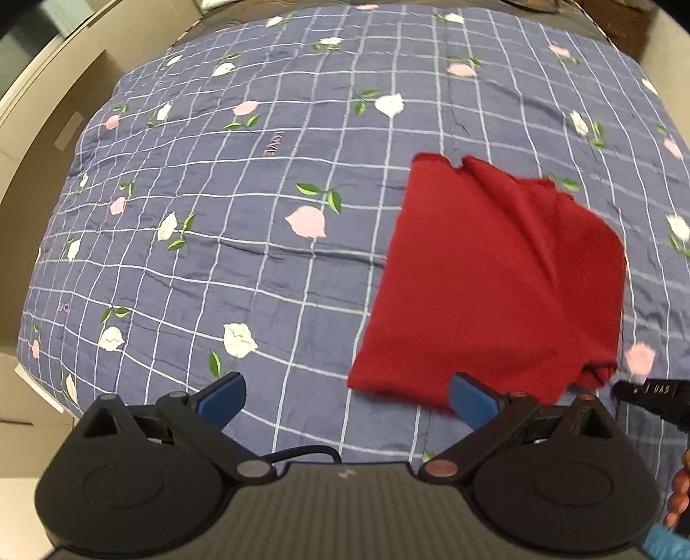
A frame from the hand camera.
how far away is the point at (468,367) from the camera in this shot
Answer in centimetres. It's roughly 25.5 cm from the lens.
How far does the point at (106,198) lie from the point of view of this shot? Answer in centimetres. 51.4 cm.
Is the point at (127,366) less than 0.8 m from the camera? Yes.
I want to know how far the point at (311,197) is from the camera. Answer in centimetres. 39.0 cm from the camera.
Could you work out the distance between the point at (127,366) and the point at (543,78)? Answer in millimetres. roughly 818 mm
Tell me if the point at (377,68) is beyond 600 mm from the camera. No.
